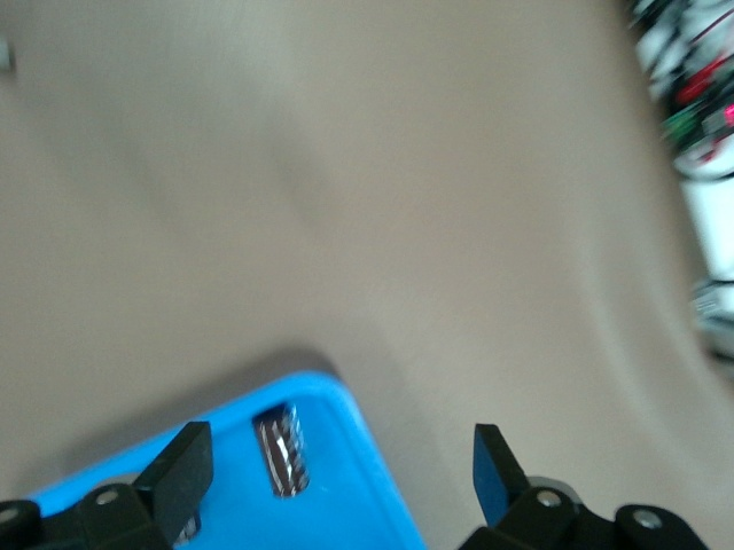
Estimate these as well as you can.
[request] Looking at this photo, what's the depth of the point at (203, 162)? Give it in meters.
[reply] 0.31 meters
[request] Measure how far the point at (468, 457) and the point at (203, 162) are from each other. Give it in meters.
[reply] 0.31 meters
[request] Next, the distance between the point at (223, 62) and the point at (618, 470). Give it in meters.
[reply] 0.46 meters
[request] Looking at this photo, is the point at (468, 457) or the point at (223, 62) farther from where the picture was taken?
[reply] the point at (468, 457)
